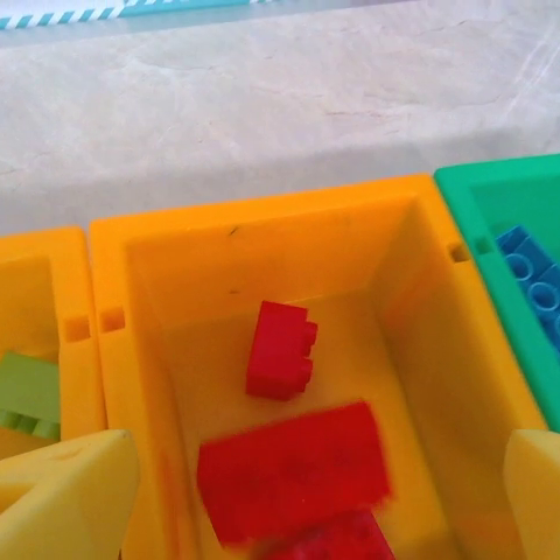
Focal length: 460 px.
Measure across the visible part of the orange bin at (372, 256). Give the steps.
Physical span ≈ 12.0 cm
Opposite edges: (106, 406), (514, 361)
Span in the image = sqrt((514 - 106)^2 + (406 - 361)^2) = 410 px
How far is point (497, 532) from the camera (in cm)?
15.6
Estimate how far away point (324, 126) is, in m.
0.276
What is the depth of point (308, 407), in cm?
20.1
